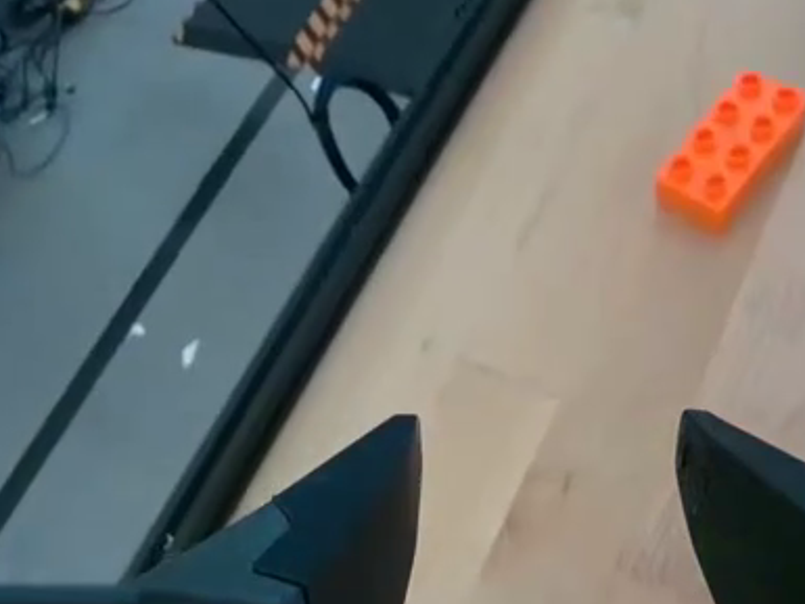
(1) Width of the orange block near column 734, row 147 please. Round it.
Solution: roughly 3 cm
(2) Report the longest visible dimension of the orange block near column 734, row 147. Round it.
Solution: roughly 7 cm
